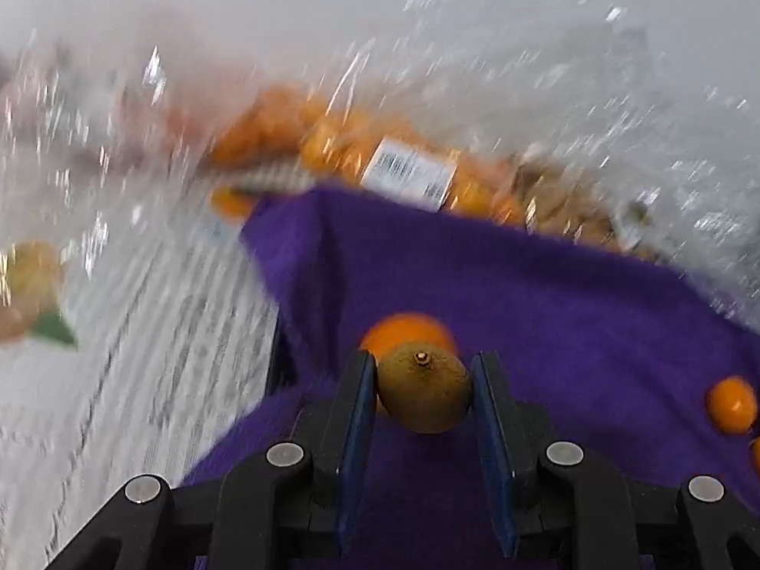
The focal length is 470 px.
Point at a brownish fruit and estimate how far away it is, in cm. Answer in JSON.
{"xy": [423, 381], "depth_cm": 11.0}
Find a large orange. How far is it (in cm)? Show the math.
Position in the image: (423, 326)
Edge pixels: (363, 338), (449, 332)
Apparent size = sqrt((449 - 363)^2 + (338 - 332)^2) = 86 px
True size ≈ 3.4 cm
Depth = focal length * true size / apparent size = 470 * 3.4 / 86 = 18.6 cm
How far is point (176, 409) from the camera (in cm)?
16.2
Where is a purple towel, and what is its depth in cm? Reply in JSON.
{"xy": [606, 340], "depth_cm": 27.4}
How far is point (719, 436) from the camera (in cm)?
22.6
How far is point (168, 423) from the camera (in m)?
0.156
